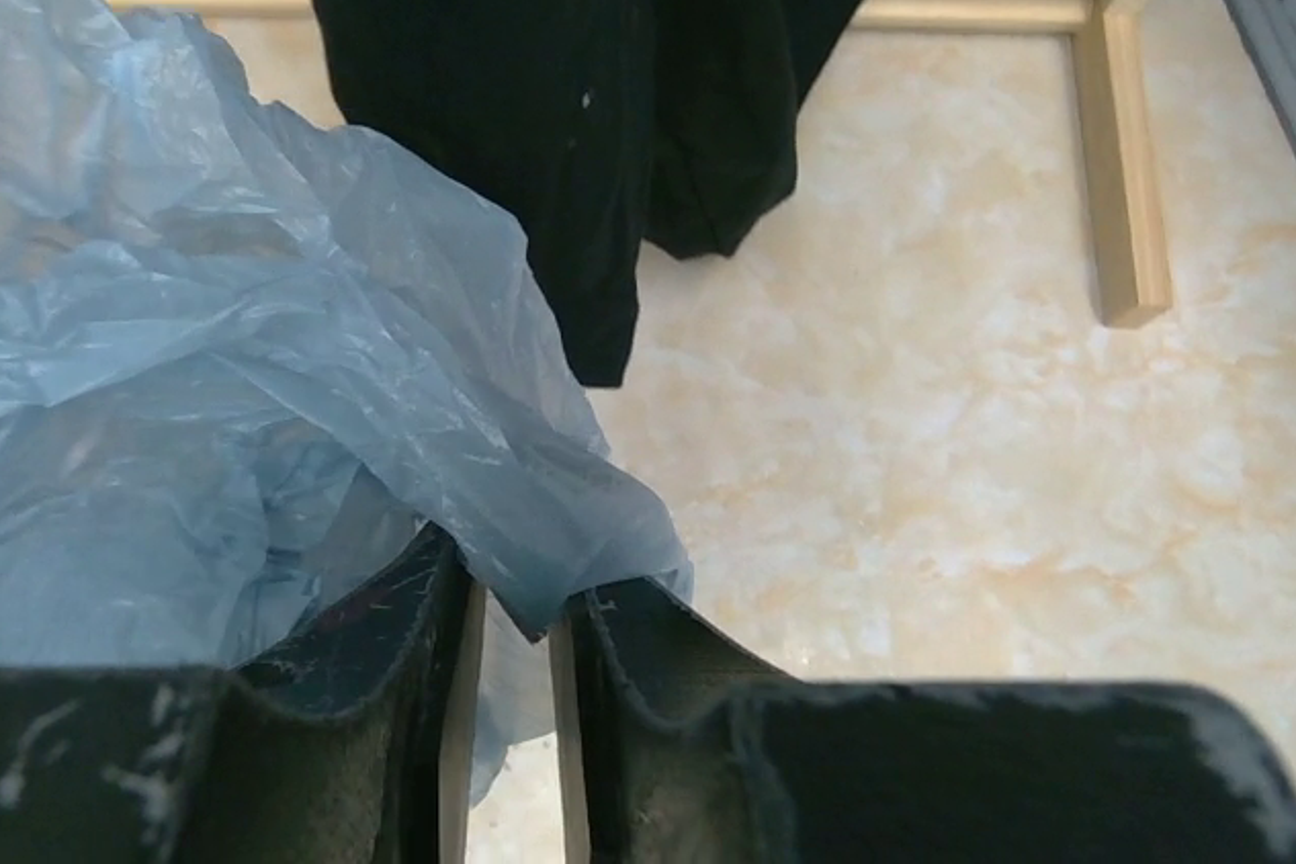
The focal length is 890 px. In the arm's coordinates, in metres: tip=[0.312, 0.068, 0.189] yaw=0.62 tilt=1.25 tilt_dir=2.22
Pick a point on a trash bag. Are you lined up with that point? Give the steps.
Trash bag: pixel (113, 336)
Where the gripper would land if lowered vertically: (515, 500)
Gap right in the image ≈ -0.070 m
Gap up in the image ≈ 0.028 m
Image right, in the arm's axes = (cos(yaw), sin(yaw)) = (cos(0.62), sin(0.62)) = (0.814, 0.581)
Image up, in the arm's axes = (-sin(yaw), cos(yaw)) = (-0.581, 0.814)
Move = gap right * image right + gap up * image up = -0.070 * (0.814, 0.581) + 0.028 * (-0.581, 0.814) = (-0.073, -0.018) m
New position = tip + move = (0.312, 0.068) + (-0.073, -0.018) = (0.239, 0.050) m
Length of the move = sqrt((-0.073)^2 + (-0.018)^2) = 0.075 m
Lined up (within 0.02 m)? 0.075 >= 0.02, so no
